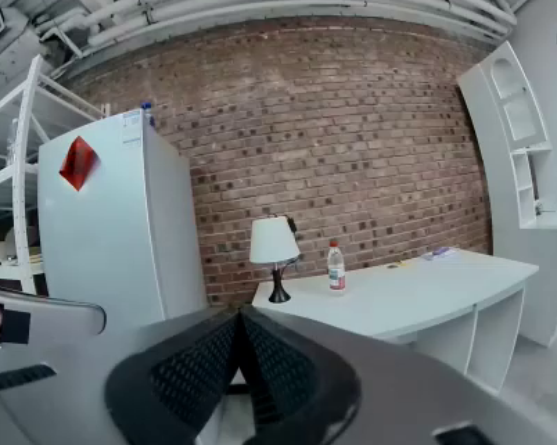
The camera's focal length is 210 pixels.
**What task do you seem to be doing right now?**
Unclear; nothing is visibly being handled

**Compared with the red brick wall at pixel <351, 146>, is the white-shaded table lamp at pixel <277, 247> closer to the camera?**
yes

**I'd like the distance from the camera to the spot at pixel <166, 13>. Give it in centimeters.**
83.2cm

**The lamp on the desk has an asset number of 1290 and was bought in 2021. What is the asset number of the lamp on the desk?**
The lamp's asset number is 1290.

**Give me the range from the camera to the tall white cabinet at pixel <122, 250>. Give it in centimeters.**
54.1cm

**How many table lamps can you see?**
One lamp

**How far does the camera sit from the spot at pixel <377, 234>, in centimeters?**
123.7cm

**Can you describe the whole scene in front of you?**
I see a room with a brick wall and white pipes running along the ceiling. A white desk holding a lamp and a plastic bottle stands against the wall, with a tall pale fridge-like unit and metal shelving on the left and a tall white cabinet on the right. My black gripper is at the bottom of the view.

